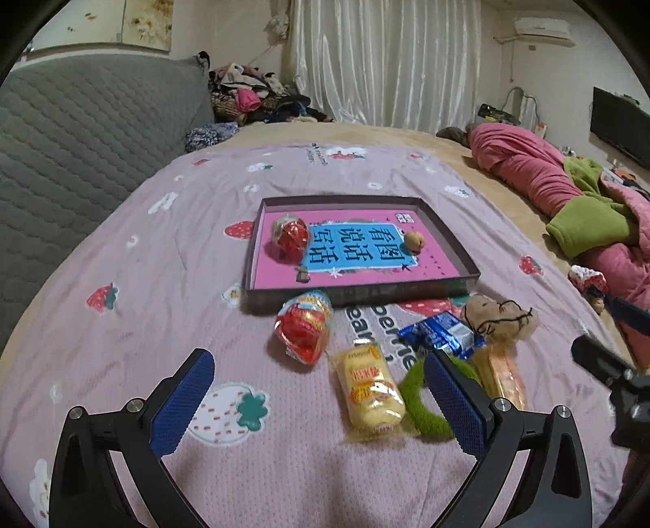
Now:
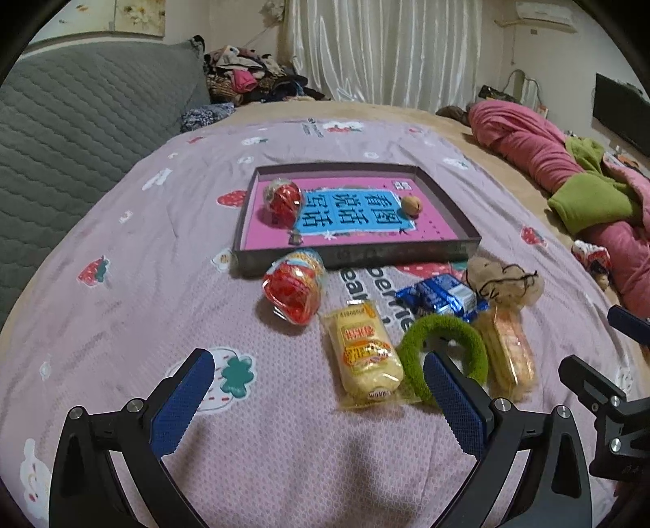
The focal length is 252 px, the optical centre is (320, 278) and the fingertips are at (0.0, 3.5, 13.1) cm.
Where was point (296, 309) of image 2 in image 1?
[306, 349]
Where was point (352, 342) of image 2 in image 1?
[359, 382]
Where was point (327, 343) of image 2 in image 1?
[335, 380]
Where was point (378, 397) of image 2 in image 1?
[382, 431]
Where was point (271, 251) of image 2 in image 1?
[281, 291]
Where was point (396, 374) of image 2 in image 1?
[398, 411]
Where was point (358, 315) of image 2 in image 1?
[365, 356]
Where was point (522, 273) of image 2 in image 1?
[518, 310]
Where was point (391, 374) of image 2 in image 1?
[394, 411]
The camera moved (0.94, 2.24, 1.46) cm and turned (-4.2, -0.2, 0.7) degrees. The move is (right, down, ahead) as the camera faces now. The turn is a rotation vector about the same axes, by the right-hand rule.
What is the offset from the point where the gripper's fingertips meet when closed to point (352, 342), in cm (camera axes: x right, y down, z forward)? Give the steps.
In image 1: (359, 382)
Lens distortion: too large to triangulate
Estimated depth ≈ 17.9 cm
Right of the camera ≈ 2.3 cm
Down from the camera ≈ 4.7 cm
From the fingertips = (right, down, depth) − fingertips = (2.3, 4.7, 17.9) − (0.0, 3.5, 13.1) = (2.3, 1.2, 4.8) cm
Between the fingers? no
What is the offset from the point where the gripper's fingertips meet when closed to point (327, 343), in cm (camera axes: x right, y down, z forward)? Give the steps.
In image 1: (335, 380)
Lens distortion: too large to triangulate
Estimated depth ≈ 20.8 cm
Right of the camera = (x − centre x) × depth ÷ focal length = (327 − 320) × 20.8 ÷ 252 = 0.6 cm
Down from the camera = (y − centre y) × depth ÷ focal length = (343 − 278) × 20.8 ÷ 252 = 5.4 cm
From the fingertips = (right, down, depth) − fingertips = (0.6, 5.4, 20.8) − (0.0, 3.5, 13.1) = (0.6, 1.9, 7.7) cm
Between the fingers? no
